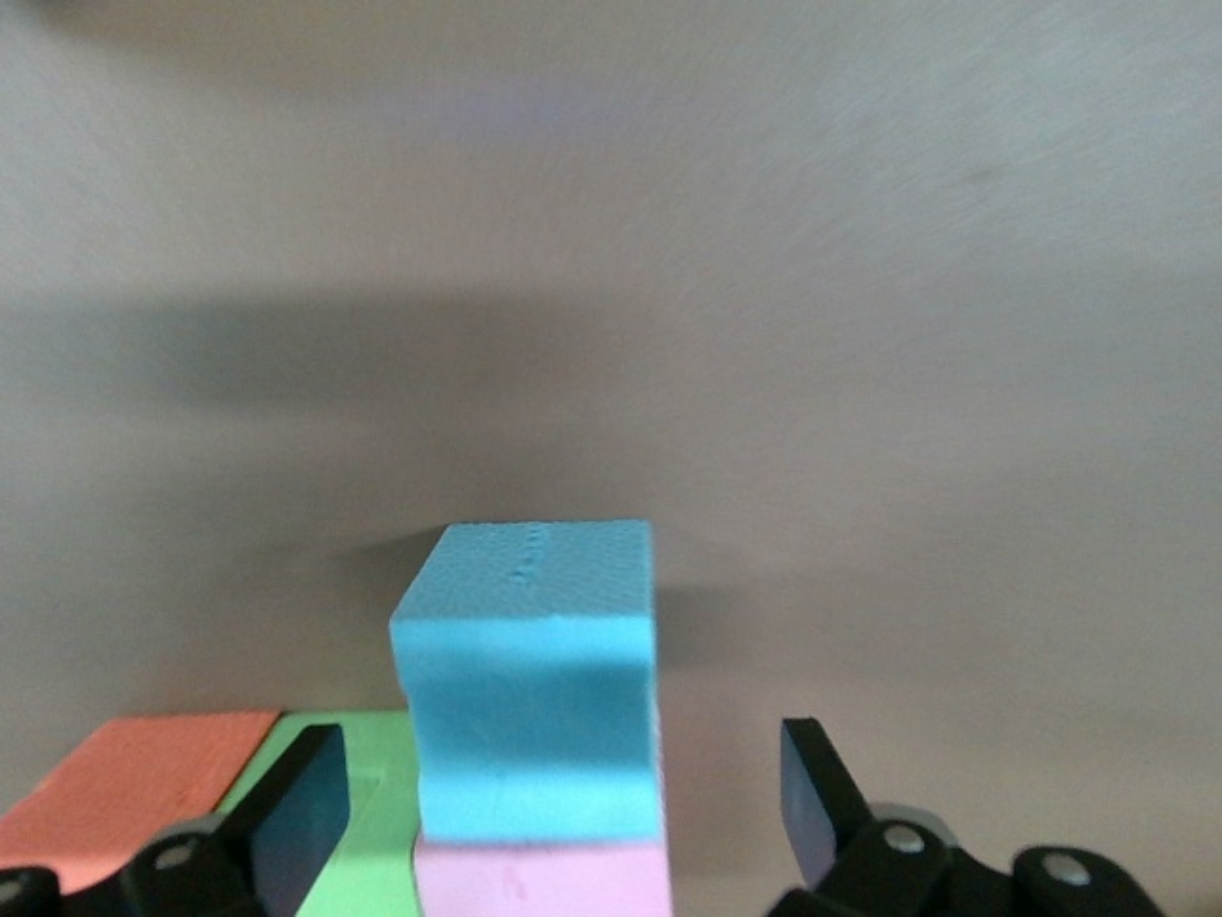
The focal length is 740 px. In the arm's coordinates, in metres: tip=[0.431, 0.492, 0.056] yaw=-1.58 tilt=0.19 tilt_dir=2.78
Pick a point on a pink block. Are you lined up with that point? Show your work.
Pink block: pixel (566, 879)
Spot straight below the gripper: (566, 730)
Error right in the picture ≈ -0.001 m
Error up in the picture ≈ -0.041 m
Picture right, in the arm's axes = (cos(yaw), sin(yaw)) = (cos(-1.58), sin(-1.58)) = (-0.009, -1.000)
Picture up, in the arm's axes = (-sin(yaw), cos(yaw)) = (1.000, -0.009)
Move = error right × picture right + error up × picture up = -0.001 × (-0.009, -1.000) + (-0.041) × (1.000, -0.009) = (-0.041, 0.001) m
Goal = tip + move = (0.431, 0.492) + (-0.041, 0.001) = (0.390, 0.493) m
Distance to move = √((-0.041)² + 0.001²) = 0.041 m
Lined up (within 0.02 m)? 0.041 ≥ 0.02, so no
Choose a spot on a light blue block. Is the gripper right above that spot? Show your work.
Light blue block: pixel (524, 621)
Spot straight below the gripper: (566, 730)
Error right in the picture ≈ -0.008 m
Error up in the picture ≈ 0.028 m
Picture right, in the arm's axes = (cos(yaw), sin(yaw)) = (cos(-1.58), sin(-1.58)) = (-0.009, -1.000)
Picture up, in the arm's axes = (-sin(yaw), cos(yaw)) = (1.000, -0.009)
Move = error right × picture right + error up × picture up = -0.008 × (-0.009, -1.000) + 0.028 × (1.000, -0.009) = (0.028, 0.008) m
Goal = tip + move = (0.431, 0.492) + (0.028, 0.008) = (0.459, 0.500) m
Distance to move = √(0.028² + 0.008²) = 0.029 m
Lined up (within 0.02 m)? 0.029 ≥ 0.02, so no
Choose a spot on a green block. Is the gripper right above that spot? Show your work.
Green block: pixel (367, 879)
Spot straight below the gripper: (566, 730)
Error right in the picture ≈ -0.049 m
Error up in the picture ≈ -0.041 m
Picture right, in the arm's axes = (cos(yaw), sin(yaw)) = (cos(-1.58), sin(-1.58)) = (-0.009, -1.000)
Picture up, in the arm's axes = (-sin(yaw), cos(yaw)) = (1.000, -0.009)
Move = error right × picture right + error up × picture up = -0.049 × (-0.009, -1.000) + (-0.041) × (1.000, -0.009) = (-0.041, 0.049) m
Goal = tip + move = (0.431, 0.492) + (-0.041, 0.049) = (0.390, 0.541) m
Distance to move = √((-0.041)² + 0.049²) = 0.064 m
Lined up (within 0.02 m)? 0.064 ≥ 0.02, so no
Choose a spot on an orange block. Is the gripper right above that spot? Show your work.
Orange block: pixel (142, 774)
Spot straight below the gripper: (566, 730)
Error right in the picture ≈ -0.131 m
Error up in the picture ≈ -0.044 m
Picture right, in the arm's axes = (cos(yaw), sin(yaw)) = (cos(-1.58), sin(-1.58)) = (-0.009, -1.000)
Picture up, in the arm's axes = (-sin(yaw), cos(yaw)) = (1.000, -0.009)
Move = error right × picture right + error up × picture up = -0.131 × (-0.009, -1.000) + (-0.044) × (1.000, -0.009) = (-0.043, 0.131) m
Goal = tip + move = (0.431, 0.492) + (-0.043, 0.131) = (0.388, 0.623) m
Distance to move = √((-0.043)² + 0.131²) = 0.138 m
Lined up (within 0.02 m)? 0.138 ≥ 0.02, so no
